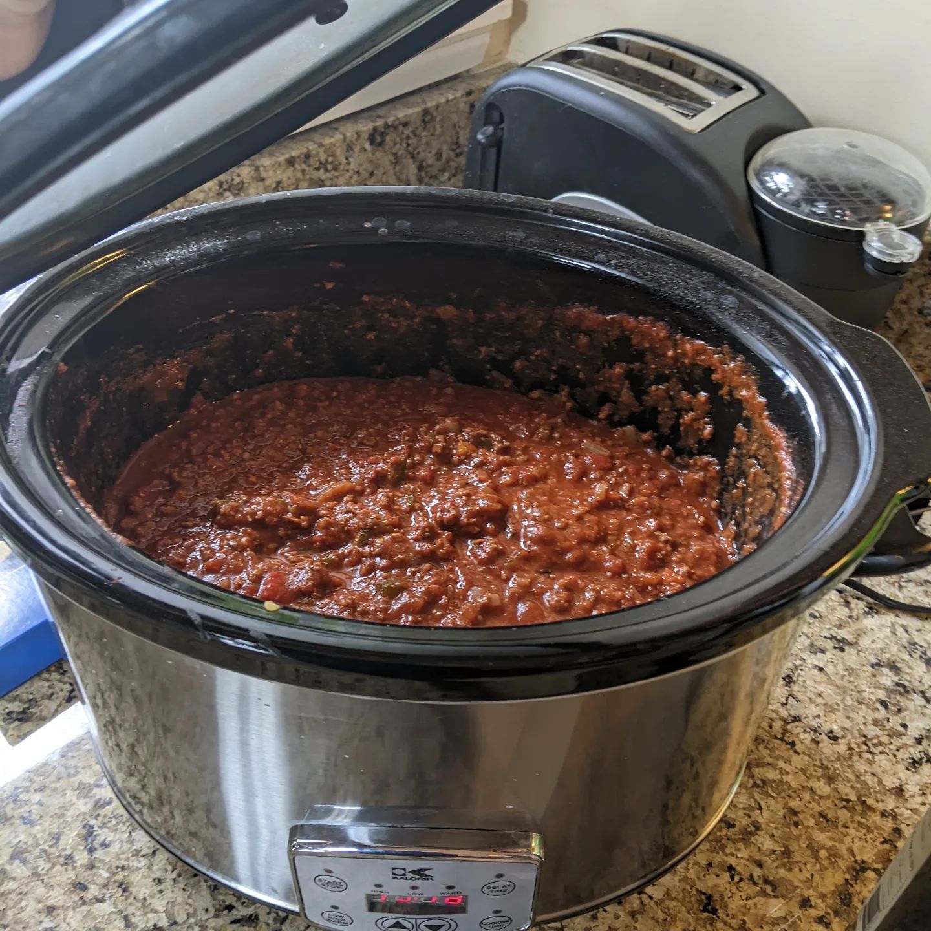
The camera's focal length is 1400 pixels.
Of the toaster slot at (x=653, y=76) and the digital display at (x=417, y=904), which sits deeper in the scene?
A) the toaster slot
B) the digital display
A

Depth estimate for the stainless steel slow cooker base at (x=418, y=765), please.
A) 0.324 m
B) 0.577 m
B

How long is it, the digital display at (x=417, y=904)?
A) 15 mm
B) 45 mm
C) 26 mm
B

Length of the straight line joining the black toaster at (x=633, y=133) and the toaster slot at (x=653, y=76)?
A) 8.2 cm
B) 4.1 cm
A

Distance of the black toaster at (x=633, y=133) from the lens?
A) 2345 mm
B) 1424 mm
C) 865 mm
C

